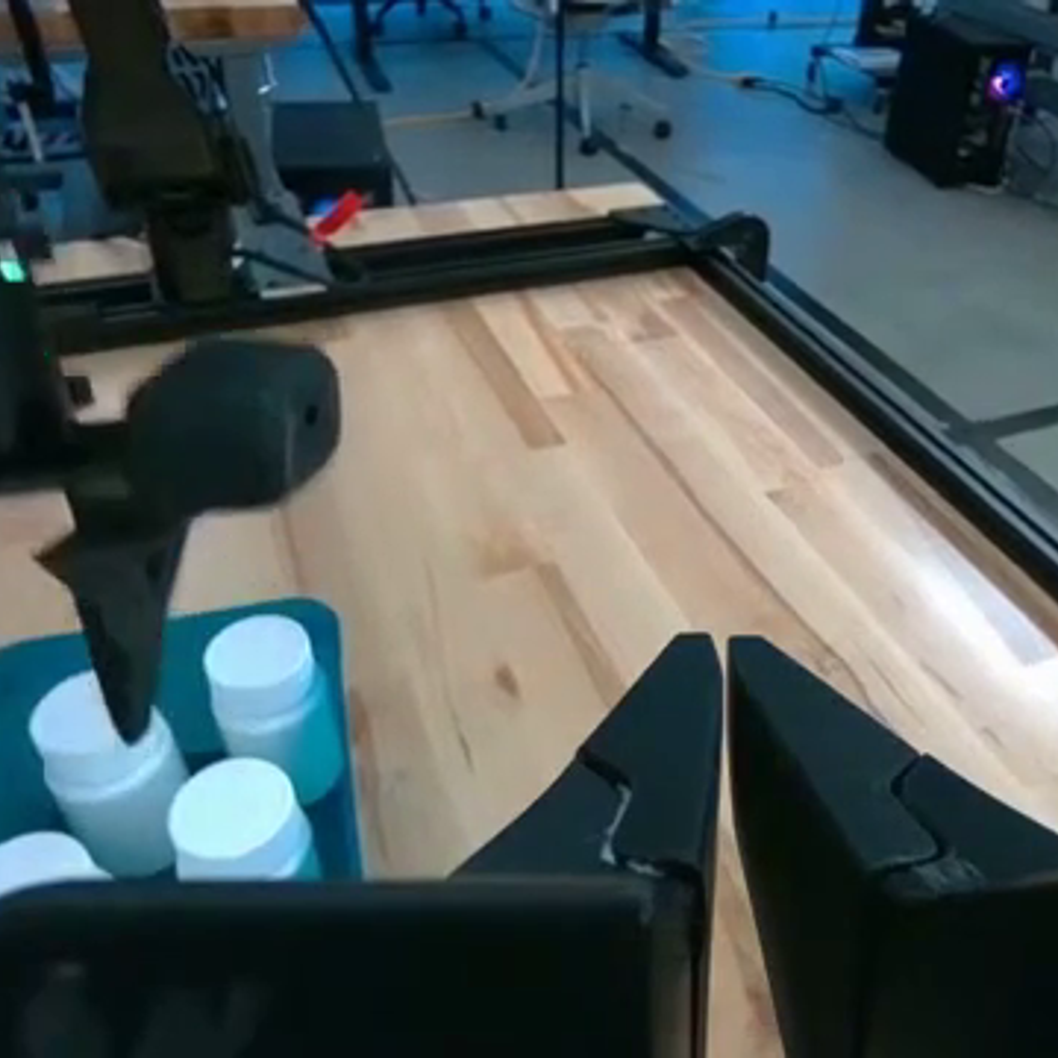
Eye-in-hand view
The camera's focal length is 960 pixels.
Along the viewing direction, how far away is the bottle cap @ (233, 821)?
28.1 centimeters.

Exceeds 8 centimeters in width: the little white bottle @ (274, 700)? Return a boolean.
False

From the image, estimate how long the little white bottle @ (274, 700) really is.
7.2 centimeters.

